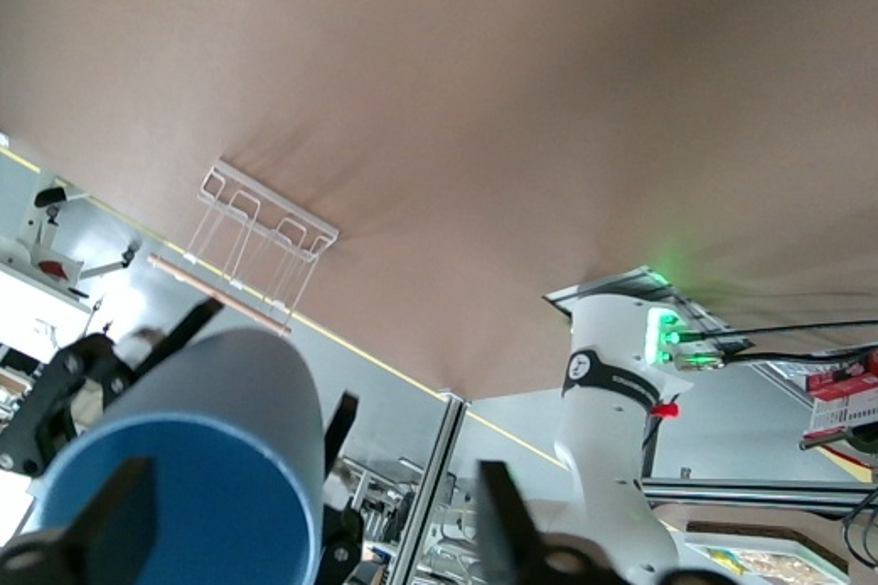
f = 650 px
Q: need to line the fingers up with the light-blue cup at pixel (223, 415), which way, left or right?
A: left
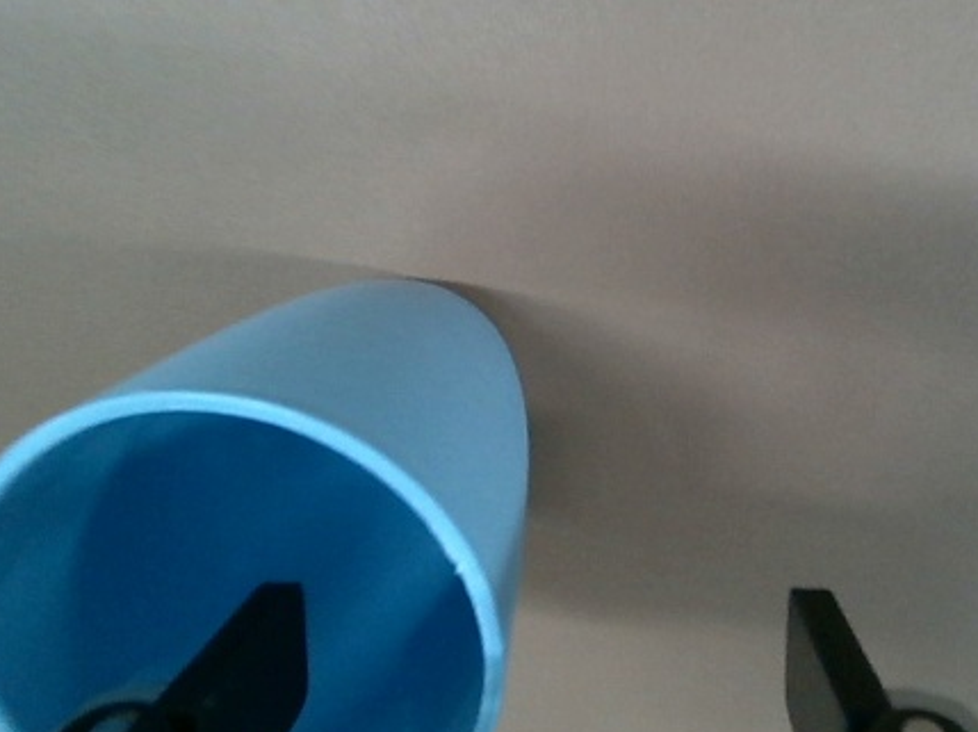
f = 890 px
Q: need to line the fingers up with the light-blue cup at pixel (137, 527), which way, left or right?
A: left
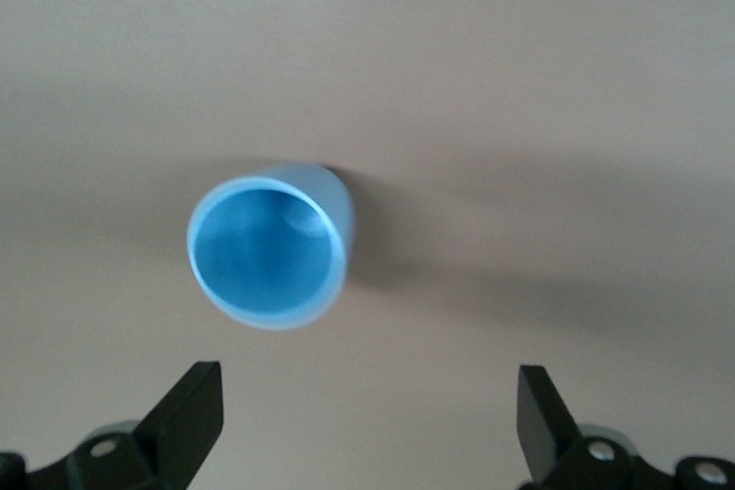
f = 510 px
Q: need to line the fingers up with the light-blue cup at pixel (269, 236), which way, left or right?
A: left
